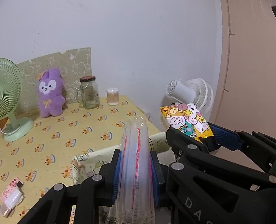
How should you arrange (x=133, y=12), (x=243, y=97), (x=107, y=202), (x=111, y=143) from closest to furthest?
(x=107, y=202), (x=111, y=143), (x=133, y=12), (x=243, y=97)

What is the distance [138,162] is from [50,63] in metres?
0.65

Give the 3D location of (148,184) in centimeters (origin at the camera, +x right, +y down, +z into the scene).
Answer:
(0.8, 5.1, 8.1)

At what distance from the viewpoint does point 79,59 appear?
1.825 ft

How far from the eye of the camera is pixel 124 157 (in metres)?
0.10

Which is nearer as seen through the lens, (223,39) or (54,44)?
(54,44)

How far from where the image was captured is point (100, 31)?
53.4cm

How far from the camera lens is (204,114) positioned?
645 mm

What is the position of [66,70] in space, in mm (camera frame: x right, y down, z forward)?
(-351, -212, 549)

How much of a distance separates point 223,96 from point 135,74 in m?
0.83

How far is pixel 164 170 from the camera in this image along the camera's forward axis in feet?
0.27

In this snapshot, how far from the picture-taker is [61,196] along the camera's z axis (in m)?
0.05

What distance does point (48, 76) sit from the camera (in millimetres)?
483

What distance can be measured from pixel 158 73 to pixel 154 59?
98 mm

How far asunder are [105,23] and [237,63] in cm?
100.2

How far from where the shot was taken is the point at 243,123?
2.657 feet
